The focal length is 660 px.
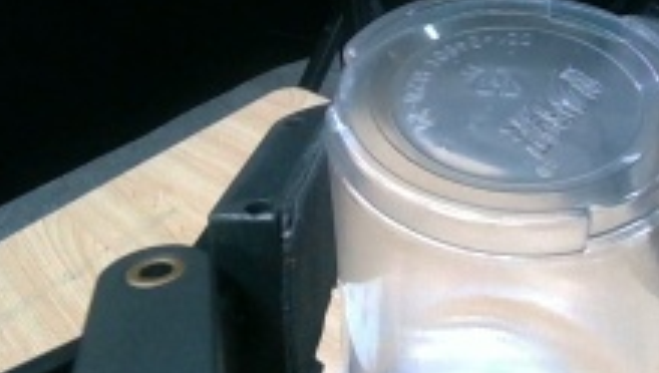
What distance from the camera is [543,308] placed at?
0.080 m

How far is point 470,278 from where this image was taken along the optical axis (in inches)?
3.13

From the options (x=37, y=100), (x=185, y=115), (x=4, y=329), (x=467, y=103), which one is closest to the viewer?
(x=467, y=103)

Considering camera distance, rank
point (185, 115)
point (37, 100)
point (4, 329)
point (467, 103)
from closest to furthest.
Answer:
point (467, 103), point (4, 329), point (37, 100), point (185, 115)

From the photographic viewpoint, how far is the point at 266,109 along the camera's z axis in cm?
65.3

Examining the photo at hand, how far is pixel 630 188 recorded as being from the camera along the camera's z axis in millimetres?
73

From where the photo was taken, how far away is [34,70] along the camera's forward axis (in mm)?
1264

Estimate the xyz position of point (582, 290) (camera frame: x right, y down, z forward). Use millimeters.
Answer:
(31, 13, 78)

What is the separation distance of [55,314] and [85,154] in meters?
1.006

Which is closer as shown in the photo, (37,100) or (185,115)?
(37,100)

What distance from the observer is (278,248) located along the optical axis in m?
0.077

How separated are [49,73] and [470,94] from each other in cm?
132.3

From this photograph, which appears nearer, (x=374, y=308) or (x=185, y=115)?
(x=374, y=308)

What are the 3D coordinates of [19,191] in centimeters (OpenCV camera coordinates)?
(-59.0, 0.4, 138.0)

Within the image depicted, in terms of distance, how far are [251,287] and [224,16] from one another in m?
1.439

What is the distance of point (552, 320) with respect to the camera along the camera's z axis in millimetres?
81

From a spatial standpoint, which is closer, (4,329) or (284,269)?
(284,269)

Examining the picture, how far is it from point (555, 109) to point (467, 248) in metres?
0.023

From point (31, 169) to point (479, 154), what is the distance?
141.5cm

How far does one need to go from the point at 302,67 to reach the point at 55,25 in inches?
22.71

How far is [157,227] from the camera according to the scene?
531 mm

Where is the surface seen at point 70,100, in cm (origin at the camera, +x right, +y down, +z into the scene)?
(-48.7, -16.9, 133.5)

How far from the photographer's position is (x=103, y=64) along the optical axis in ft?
4.385
